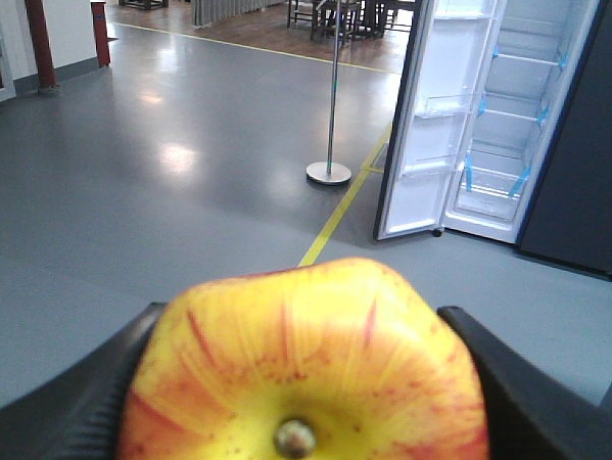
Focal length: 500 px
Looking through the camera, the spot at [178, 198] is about 9 ft away.
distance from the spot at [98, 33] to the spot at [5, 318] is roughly 11 ft
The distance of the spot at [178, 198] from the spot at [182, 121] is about 4 ft.
